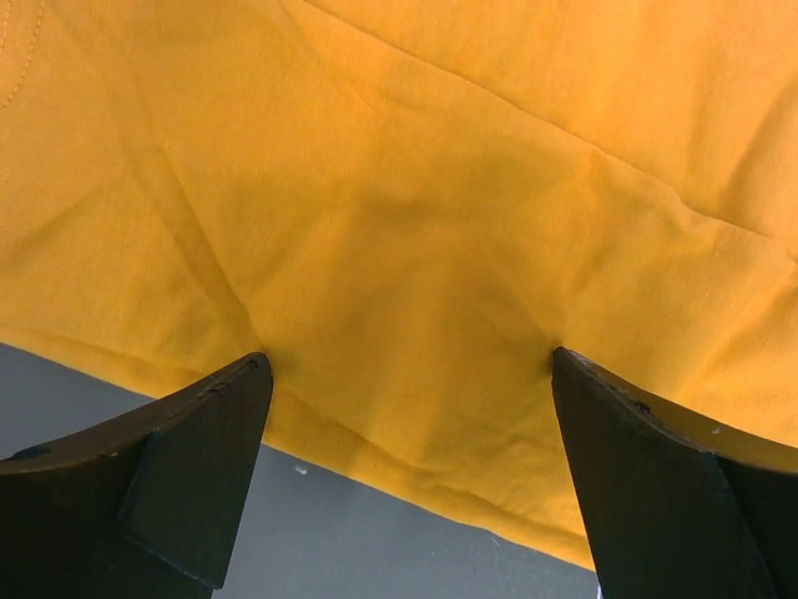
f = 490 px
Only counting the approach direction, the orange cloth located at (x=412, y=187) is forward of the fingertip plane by 4 cm.
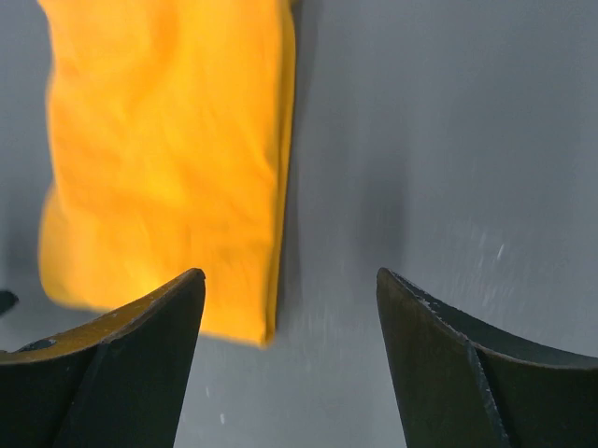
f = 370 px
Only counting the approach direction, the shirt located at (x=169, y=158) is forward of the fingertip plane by 9 cm.
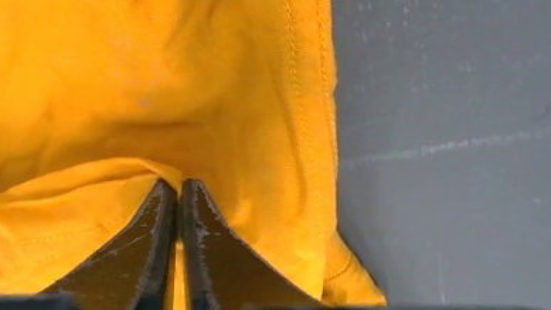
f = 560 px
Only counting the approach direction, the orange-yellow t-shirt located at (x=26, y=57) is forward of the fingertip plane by 4 cm.
